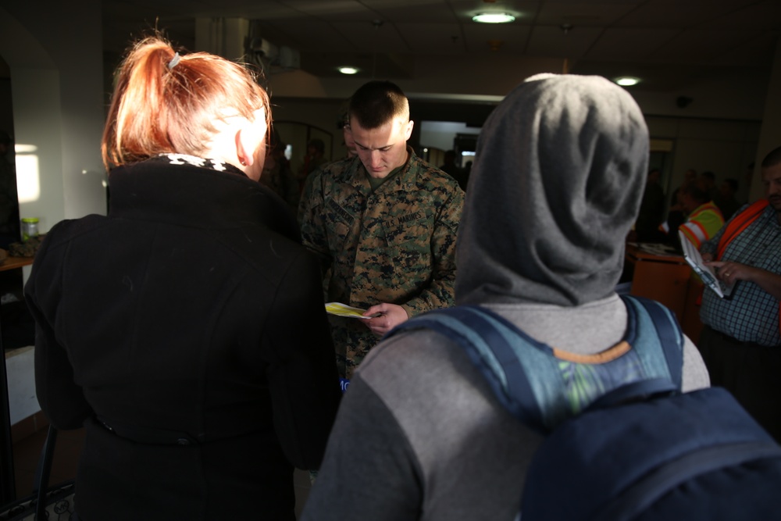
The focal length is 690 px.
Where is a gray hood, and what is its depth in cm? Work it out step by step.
Position in the image: (552, 193)
Edges: (508, 302), (599, 77)
Size in the image = √((599 - 508)² + (302 - 77)²) = 243 px
True size ≈ 33.4 cm
Depth = focal length × true size / size in the image = 690 × 33.4 / 243 = 94.8 cm
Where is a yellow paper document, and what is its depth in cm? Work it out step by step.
Position in the image: (345, 310)
Edges: (326, 306), (371, 317)
Size in the image = √((371 - 326)² + (317 - 306)²) = 46 px
True size ≈ 12.3 cm
Depth = focal length × true size / size in the image = 690 × 12.3 / 46 = 184.5 cm
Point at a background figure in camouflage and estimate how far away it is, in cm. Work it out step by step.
Position in the image: (380, 224)
Edges: (350, 376), (385, 81)
Size in the image = √((385 - 350)² + (376 - 81)²) = 297 px
True size ≈ 92.5 cm
Depth = focal length × true size / size in the image = 690 × 92.5 / 297 = 214.9 cm
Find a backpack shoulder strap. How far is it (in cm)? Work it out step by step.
Position in the image: (486, 352)
Edges: (442, 308), (540, 412)
Size in the image = √((540 - 442)² + (412 - 308)²) = 143 px
True size ≈ 18.5 cm
Depth = focal length × true size / size in the image = 690 × 18.5 / 143 = 89.3 cm
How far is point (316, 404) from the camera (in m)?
1.26
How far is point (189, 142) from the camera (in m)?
1.26
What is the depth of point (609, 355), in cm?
95.1
